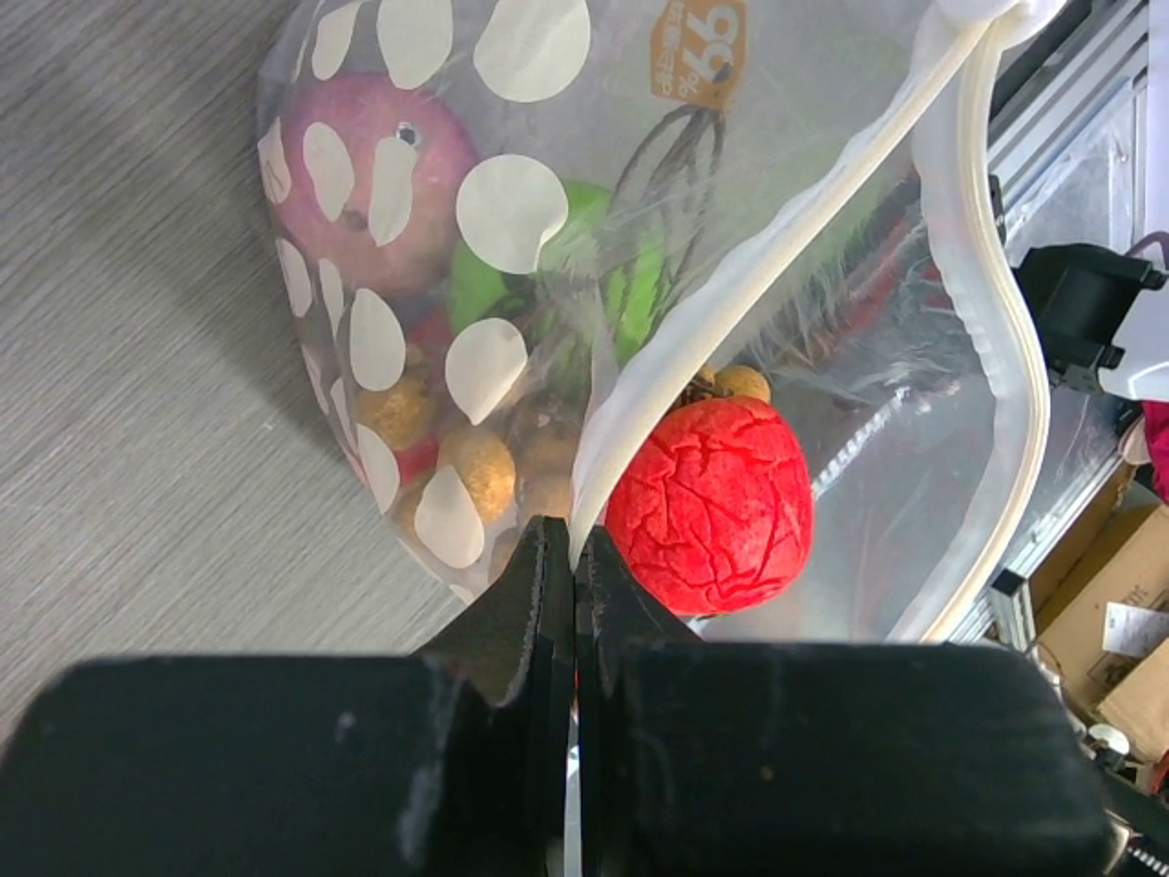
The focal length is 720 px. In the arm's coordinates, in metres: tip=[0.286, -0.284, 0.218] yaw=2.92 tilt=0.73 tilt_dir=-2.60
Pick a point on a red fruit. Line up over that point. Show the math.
Red fruit: at (713, 501)
Going straight down, the gripper lands at: (317, 332)
Offset right in the image ≈ 0.056 m
Offset up in the image ≈ -0.016 m
Image right, in the arm's axes = (cos(yaw), sin(yaw)) = (cos(2.92), sin(2.92)) = (-0.976, 0.220)
Image up, in the arm's axes = (-sin(yaw), cos(yaw)) = (-0.220, -0.976)
Move = offset right × image right + offset up × image up = 0.056 × (-0.976, 0.220) + (-0.016) × (-0.220, -0.976) = (-0.051, 0.028) m
Target = tip + move = (0.286, -0.284) + (-0.051, 0.028) = (0.235, -0.256) m
Length of the move = √((-0.051)² + 0.028²) = 0.058 m
Lined up before moving (within 0.02 m)? 0.058 ≥ 0.02, so no
